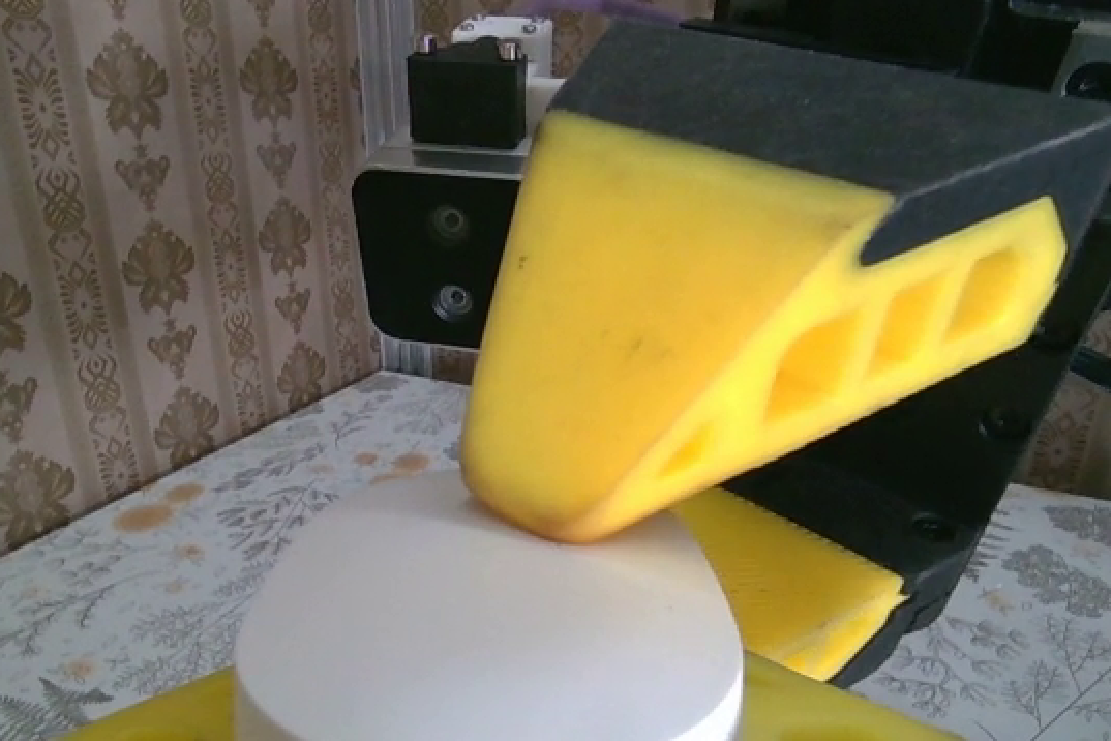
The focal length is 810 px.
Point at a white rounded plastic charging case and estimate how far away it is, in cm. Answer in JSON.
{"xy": [481, 704], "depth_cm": 5.4}
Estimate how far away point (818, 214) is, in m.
0.063
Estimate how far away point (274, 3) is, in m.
0.686
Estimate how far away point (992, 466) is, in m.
0.118
